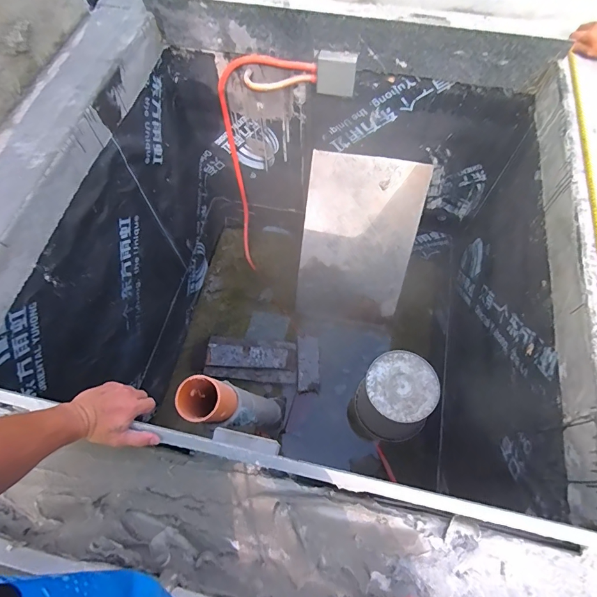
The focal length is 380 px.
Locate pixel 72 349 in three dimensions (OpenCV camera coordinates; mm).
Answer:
(-639, 144, 1063)

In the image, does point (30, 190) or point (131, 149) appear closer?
point (30, 190)

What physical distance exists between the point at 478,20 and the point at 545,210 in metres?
0.612

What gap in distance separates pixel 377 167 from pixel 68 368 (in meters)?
1.236

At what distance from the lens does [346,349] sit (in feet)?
5.566

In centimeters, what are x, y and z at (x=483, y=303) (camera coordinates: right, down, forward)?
(60.8, 1.8, 123.4)

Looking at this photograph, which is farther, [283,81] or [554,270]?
[283,81]

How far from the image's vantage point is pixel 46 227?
0.890 m

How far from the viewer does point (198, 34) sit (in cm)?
113.5

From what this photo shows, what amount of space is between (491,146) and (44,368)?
60.02 inches

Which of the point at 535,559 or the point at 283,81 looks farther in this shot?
the point at 283,81

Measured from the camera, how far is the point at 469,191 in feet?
4.923

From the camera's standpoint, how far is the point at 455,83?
1113 mm

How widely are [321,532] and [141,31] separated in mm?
1279

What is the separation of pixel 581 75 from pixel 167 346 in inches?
66.10

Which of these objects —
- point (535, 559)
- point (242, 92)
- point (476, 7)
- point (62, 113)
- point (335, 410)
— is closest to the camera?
point (535, 559)

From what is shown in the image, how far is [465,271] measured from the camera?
1457 millimetres

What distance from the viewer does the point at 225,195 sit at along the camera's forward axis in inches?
71.05

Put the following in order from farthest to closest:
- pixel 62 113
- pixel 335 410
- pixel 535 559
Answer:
pixel 335 410 → pixel 62 113 → pixel 535 559

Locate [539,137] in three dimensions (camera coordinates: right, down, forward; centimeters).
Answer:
(65.7, -43.8, 102.4)

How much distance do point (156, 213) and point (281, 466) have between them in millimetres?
1069

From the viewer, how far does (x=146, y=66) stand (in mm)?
1098

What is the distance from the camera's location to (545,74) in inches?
40.14
